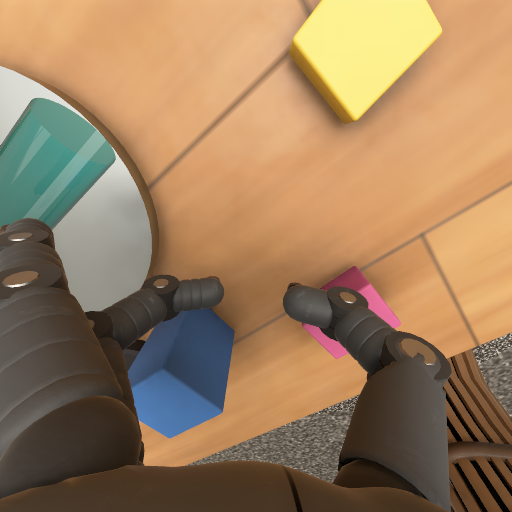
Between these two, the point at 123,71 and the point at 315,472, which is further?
the point at 315,472

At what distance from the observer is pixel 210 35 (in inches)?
4.60

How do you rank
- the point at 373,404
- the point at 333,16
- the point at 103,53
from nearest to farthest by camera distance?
the point at 373,404 < the point at 333,16 < the point at 103,53

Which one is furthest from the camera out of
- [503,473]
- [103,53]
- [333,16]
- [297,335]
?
[503,473]

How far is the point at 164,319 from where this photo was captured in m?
0.11

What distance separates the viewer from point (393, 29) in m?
0.10

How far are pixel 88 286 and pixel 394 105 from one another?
0.23 meters

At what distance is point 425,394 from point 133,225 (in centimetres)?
16.6

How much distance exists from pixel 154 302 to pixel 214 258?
0.08 meters

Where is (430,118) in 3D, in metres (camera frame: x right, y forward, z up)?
(0.099, 0.130, 0.078)

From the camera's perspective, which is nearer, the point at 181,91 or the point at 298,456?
the point at 181,91

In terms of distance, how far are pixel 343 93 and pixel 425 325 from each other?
0.628 ft

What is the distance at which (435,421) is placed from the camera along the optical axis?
0.203ft

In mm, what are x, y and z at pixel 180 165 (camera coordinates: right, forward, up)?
(-48, 144, 57)

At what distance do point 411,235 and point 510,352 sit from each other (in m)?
1.73

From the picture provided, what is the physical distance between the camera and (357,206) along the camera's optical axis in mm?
153

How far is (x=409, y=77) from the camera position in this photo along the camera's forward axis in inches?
4.81

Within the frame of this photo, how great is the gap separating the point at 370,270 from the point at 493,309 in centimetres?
11.2

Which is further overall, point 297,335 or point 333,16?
point 297,335

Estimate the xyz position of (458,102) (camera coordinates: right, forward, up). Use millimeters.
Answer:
(112, 126, 85)

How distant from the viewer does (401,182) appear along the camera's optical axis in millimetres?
145

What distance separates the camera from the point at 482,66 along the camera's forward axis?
0.392 feet

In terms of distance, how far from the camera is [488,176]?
0.467ft
